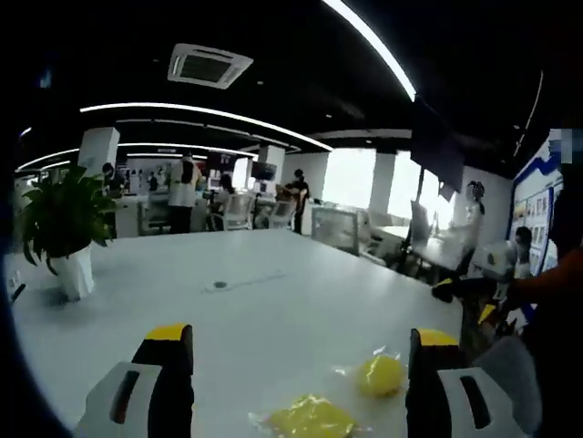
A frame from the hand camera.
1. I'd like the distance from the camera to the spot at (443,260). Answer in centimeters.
About 73.7 cm
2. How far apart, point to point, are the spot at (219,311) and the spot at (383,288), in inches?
About 21.0 in
